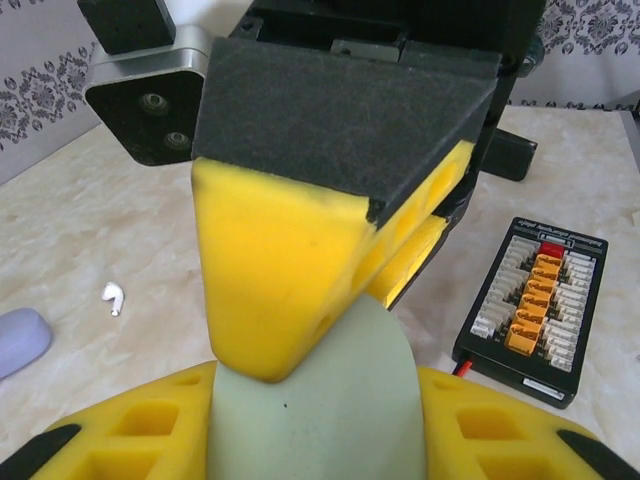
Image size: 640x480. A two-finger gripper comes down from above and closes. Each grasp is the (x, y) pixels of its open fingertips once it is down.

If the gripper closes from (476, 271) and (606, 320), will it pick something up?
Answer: Yes

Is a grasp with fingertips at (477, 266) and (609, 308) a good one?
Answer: Yes

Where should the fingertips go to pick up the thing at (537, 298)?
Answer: [[467, 282], [606, 333]]

